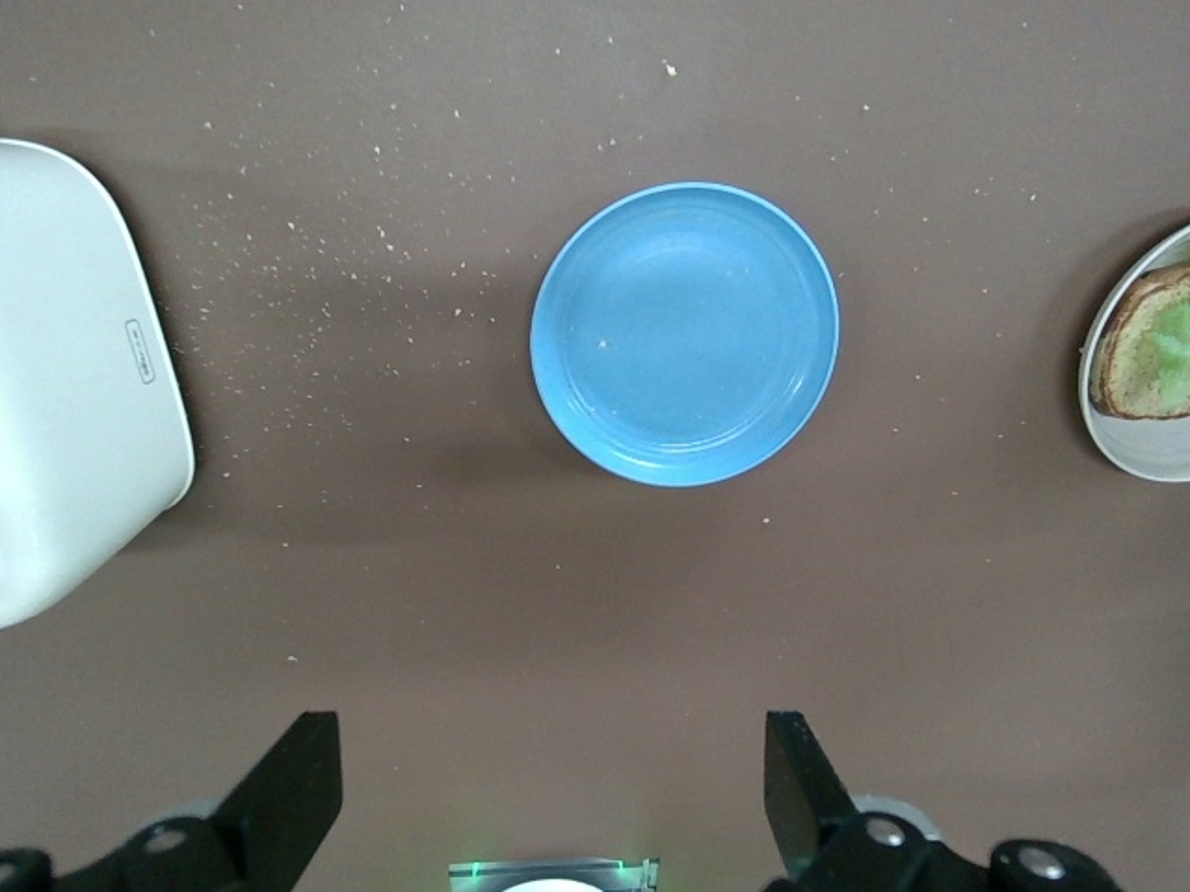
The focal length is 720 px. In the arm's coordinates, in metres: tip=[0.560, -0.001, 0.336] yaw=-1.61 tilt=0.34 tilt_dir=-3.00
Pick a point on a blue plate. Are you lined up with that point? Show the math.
Blue plate: at (683, 342)
Going straight down, the gripper lands at: (550, 343)
Gap right in the image ≈ 0.088 m
Gap up in the image ≈ -0.006 m
Image right, in the arm's axes = (cos(yaw), sin(yaw)) = (cos(-1.61), sin(-1.61)) = (-0.039, -0.999)
Image up, in the arm's axes = (-sin(yaw), cos(yaw)) = (0.999, -0.039)
Move = gap right × image right + gap up × image up = 0.088 × (-0.039, -0.999) + (-0.006) × (0.999, -0.039) = (-0.009, -0.088) m
New position = tip + move = (0.560, -0.001) + (-0.009, -0.088) = (0.551, -0.089) m
Length of the move = √((-0.009)² + (-0.088)²) = 0.088 m
Lined up (within 0.02 m)? 0.088 ≥ 0.02, so no
